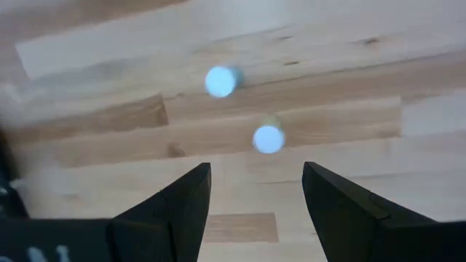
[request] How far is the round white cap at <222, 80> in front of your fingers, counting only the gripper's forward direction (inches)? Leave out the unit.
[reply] 4.3
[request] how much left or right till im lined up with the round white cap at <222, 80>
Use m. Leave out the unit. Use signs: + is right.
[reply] -0.023
